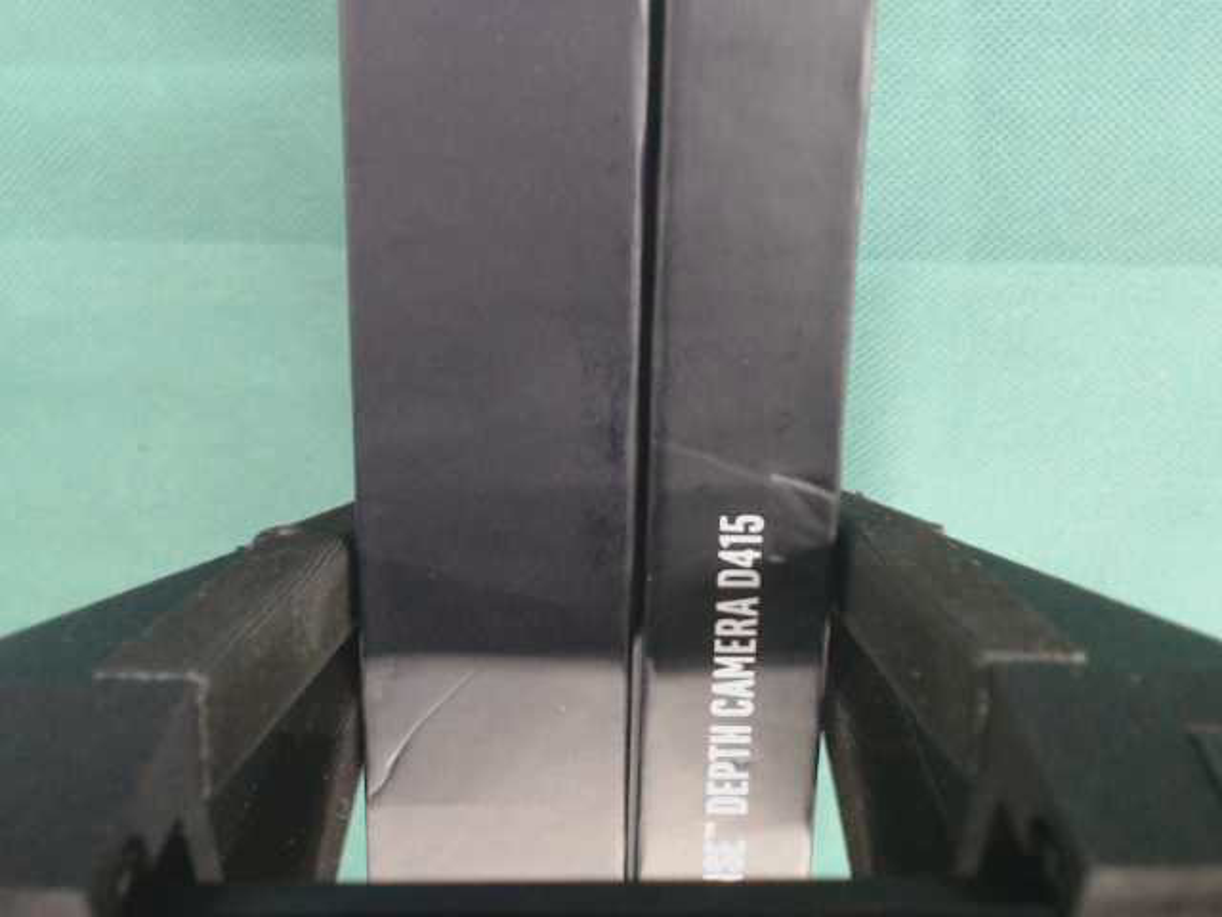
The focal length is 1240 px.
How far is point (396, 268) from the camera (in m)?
0.11
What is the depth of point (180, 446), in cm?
25.9
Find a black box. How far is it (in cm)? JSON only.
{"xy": [766, 77], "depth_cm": 10.2}
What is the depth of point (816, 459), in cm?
11.8
